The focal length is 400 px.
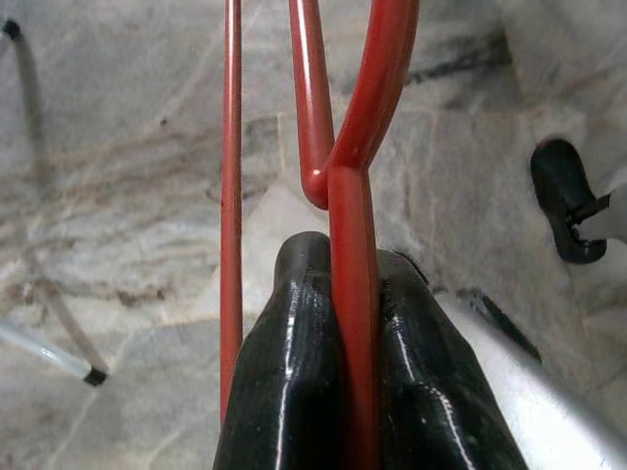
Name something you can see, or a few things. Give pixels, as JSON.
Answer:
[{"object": "red hanger", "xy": [339, 147]}]

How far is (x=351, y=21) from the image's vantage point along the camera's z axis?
607 millimetres

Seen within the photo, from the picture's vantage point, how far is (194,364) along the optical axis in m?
0.667

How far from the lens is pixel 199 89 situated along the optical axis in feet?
2.067

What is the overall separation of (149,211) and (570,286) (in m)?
0.693

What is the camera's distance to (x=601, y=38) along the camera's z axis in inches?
23.43

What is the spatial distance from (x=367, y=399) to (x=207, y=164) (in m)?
0.626

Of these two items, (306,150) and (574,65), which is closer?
(306,150)

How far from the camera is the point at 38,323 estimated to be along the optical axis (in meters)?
0.679

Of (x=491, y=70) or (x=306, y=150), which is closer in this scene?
(x=306, y=150)

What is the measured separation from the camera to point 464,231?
2.042 feet

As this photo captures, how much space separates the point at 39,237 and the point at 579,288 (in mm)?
896

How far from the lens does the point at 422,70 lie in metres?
0.608

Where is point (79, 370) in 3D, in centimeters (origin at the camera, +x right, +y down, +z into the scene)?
(-39.4, 22.1, 64.9)

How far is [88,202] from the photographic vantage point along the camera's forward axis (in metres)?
0.658

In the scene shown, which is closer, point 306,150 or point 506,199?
point 306,150

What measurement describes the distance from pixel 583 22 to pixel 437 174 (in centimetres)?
31.6

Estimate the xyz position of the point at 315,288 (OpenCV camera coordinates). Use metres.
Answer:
(0.000, 0.009, 0.067)
